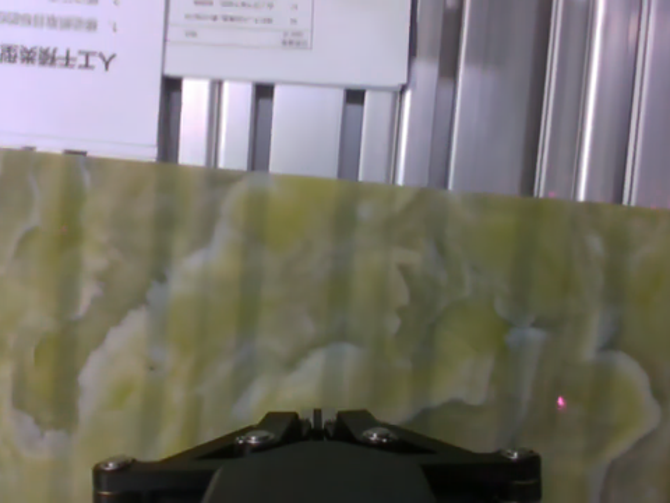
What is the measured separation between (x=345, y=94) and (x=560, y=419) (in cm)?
17.4

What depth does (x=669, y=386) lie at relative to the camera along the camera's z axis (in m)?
0.28

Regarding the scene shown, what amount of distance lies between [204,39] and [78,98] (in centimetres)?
6.0

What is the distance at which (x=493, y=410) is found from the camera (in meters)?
0.29

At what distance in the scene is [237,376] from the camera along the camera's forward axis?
0.933 ft

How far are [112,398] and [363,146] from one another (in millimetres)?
160

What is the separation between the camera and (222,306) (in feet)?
0.92

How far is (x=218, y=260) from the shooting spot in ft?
0.92

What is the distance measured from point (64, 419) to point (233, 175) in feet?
0.44

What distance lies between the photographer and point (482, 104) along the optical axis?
10.89 inches

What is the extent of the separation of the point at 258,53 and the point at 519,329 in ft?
0.55

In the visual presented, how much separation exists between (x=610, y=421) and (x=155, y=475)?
0.24m

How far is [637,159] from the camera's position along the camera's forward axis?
0.913 feet

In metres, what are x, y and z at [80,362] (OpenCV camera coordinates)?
(-0.114, 0.050, 0.283)

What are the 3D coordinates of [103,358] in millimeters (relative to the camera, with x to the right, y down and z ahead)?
(-104, 48, 283)

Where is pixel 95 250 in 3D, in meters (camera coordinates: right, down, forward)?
(-0.106, 0.000, 0.279)

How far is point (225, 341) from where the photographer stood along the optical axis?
0.928 feet

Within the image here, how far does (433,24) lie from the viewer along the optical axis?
0.27m
